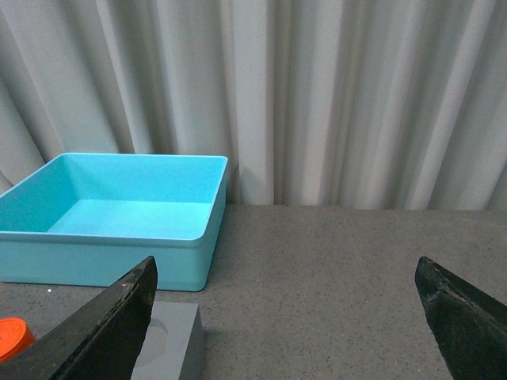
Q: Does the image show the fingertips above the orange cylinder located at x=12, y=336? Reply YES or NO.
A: YES
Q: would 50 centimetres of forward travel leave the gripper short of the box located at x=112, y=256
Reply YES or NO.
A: NO
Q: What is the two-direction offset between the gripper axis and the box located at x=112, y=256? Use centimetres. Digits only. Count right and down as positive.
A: [-18.9, 19.9]
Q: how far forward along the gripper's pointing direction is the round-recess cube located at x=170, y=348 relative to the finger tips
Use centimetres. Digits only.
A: 9.3
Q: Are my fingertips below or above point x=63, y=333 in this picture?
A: above
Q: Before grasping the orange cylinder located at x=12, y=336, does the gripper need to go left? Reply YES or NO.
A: YES
